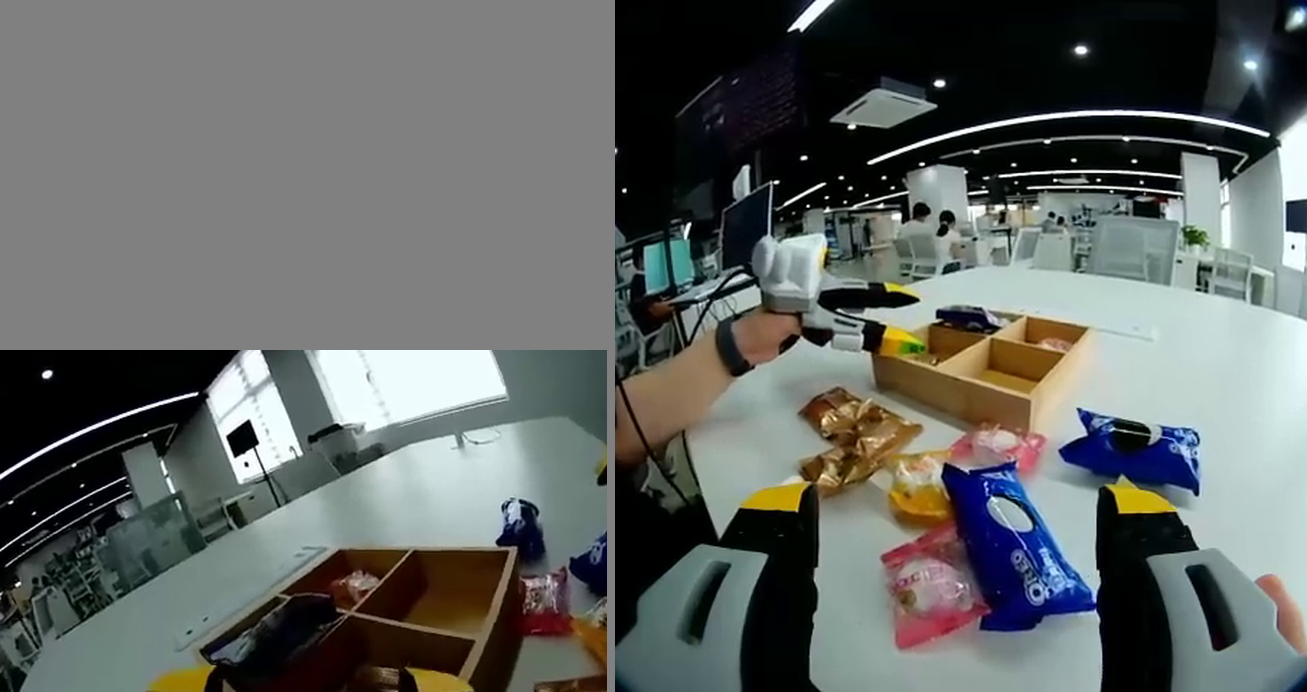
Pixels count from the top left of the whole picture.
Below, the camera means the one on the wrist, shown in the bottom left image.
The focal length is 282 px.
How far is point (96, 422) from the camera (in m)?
2.71
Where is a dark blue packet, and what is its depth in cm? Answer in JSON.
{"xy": [276, 631], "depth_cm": 16.9}
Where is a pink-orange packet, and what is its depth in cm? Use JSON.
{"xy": [356, 588], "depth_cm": 25.8}
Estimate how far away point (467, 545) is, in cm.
30.1
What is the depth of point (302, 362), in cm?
256.4
